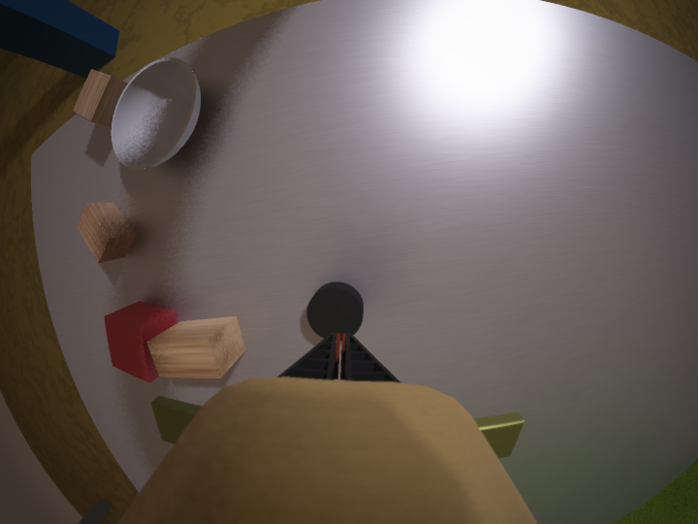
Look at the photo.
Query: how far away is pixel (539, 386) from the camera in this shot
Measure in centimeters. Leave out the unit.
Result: 20.9
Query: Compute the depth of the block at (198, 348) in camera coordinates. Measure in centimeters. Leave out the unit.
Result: 17.3
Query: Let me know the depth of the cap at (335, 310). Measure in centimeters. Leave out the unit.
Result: 19.2
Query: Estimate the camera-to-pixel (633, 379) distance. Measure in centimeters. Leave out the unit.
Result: 20.1
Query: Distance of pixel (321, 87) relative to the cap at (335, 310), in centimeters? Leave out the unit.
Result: 15.8
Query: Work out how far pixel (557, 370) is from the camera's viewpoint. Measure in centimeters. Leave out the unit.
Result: 20.6
